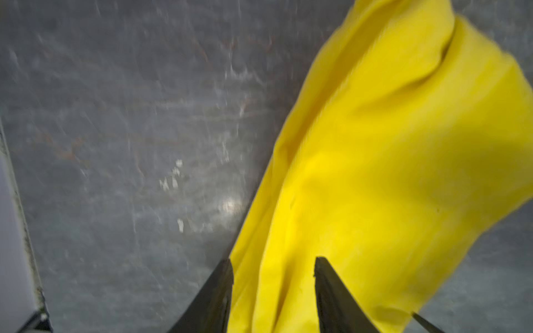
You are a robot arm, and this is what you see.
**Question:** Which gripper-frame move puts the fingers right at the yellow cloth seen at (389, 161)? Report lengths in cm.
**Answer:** right: 11.1, then up: 1.3, then forward: 9.1

